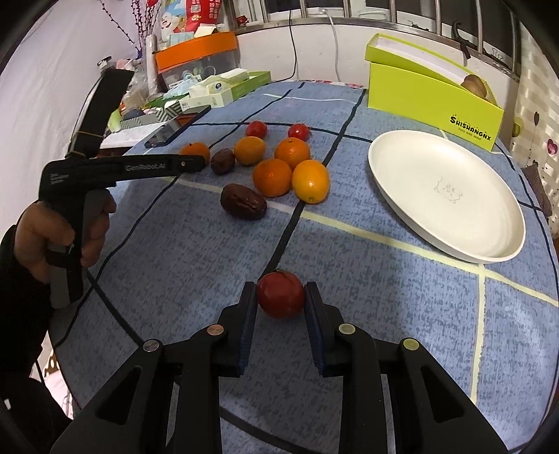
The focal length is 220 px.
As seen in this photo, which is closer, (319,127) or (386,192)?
(386,192)

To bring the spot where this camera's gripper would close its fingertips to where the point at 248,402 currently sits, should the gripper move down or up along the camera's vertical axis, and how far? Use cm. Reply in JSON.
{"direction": "down", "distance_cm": 5.9}

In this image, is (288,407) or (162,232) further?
(162,232)

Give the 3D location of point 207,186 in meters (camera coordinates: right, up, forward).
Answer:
(-0.076, 0.052, 0.218)

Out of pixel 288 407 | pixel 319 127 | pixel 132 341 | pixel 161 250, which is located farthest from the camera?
pixel 319 127

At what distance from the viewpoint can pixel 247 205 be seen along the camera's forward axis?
168 mm

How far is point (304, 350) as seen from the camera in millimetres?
111

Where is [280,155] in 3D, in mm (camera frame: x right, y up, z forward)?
(2, 79, 204)

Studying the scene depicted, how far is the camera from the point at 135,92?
57.4 centimetres

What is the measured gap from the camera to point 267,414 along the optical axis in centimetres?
8.9

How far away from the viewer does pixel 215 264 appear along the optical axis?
6.17 inches

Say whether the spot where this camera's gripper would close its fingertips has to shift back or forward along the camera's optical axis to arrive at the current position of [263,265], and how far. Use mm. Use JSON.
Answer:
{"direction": "forward", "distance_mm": 22}

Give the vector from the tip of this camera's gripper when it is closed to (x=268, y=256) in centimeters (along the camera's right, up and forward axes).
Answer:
(-0.8, 2.1, 2.7)

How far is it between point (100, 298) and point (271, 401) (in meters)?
0.178

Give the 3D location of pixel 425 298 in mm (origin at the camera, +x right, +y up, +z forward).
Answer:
(101, -44, 117)

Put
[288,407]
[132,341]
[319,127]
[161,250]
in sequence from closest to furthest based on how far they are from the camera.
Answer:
[288,407] → [132,341] → [161,250] → [319,127]

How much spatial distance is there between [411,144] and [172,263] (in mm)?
282

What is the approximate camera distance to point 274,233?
0.168 meters

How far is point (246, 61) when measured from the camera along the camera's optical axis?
602mm

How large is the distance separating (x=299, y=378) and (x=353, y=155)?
22.3 centimetres

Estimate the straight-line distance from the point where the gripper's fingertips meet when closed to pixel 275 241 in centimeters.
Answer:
4.6

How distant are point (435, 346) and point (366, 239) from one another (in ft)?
0.312

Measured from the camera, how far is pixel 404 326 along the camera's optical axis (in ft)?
0.357

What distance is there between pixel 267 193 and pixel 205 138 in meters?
0.196

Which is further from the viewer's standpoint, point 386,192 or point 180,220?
point 180,220

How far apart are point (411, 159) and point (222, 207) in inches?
8.35

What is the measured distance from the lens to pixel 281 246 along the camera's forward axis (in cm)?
16.0
